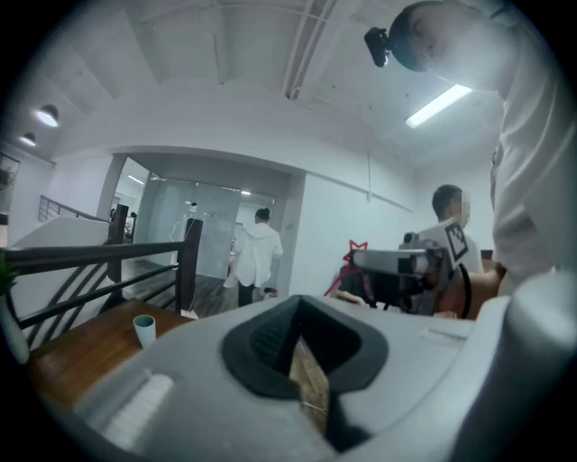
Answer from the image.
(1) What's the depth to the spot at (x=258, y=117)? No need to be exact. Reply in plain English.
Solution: 1.7 metres or so.
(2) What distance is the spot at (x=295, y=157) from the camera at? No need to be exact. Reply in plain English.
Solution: About 1.8 metres.
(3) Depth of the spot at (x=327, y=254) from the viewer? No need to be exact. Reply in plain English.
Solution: It's roughly 1.9 metres from the lens.
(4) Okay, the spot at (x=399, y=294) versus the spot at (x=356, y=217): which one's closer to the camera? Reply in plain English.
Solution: Looks like the spot at (x=399, y=294).
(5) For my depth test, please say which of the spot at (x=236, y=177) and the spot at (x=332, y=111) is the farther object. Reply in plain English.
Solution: The spot at (x=236, y=177) is the farther one.
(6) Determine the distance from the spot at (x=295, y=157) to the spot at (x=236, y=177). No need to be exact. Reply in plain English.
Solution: That's roughly 2.4 metres.
